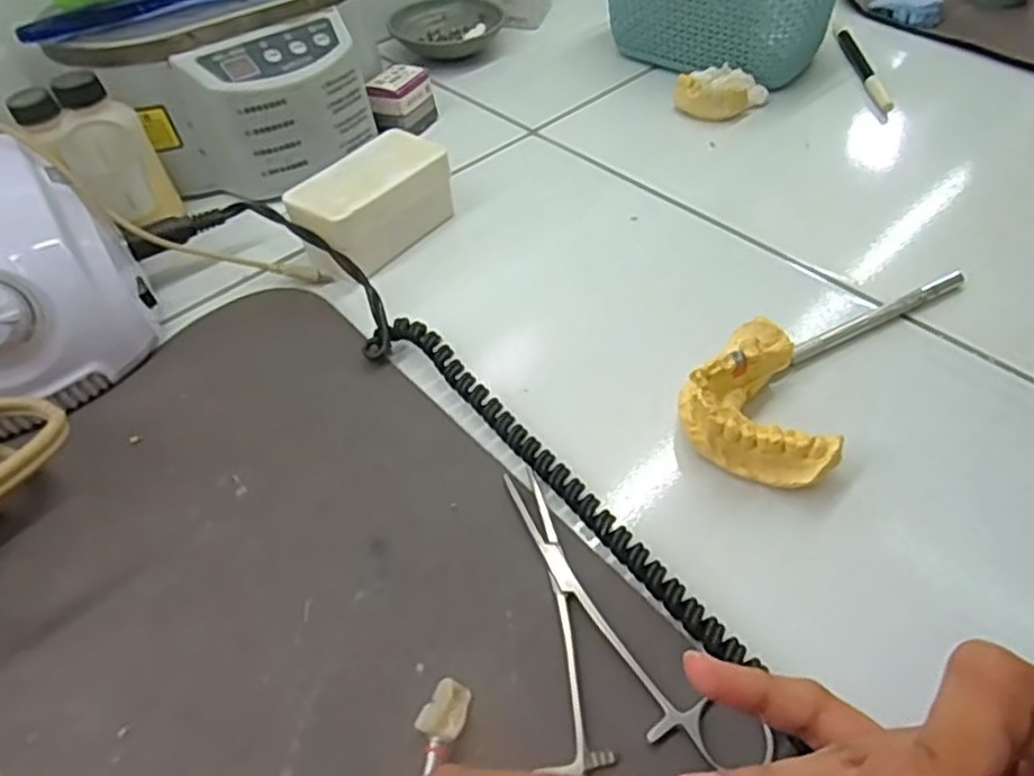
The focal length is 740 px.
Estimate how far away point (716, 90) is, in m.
0.502
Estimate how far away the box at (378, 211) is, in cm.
39.8
